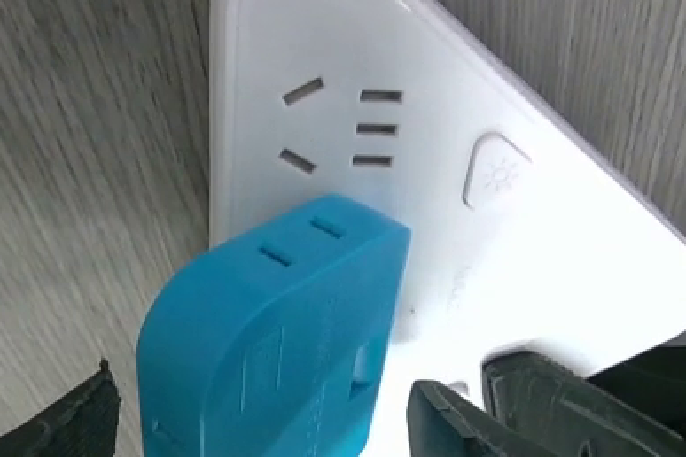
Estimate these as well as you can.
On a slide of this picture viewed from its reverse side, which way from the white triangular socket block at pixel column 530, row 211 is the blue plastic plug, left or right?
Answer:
right
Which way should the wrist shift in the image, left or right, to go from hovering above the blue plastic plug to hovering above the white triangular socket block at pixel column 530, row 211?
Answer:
right
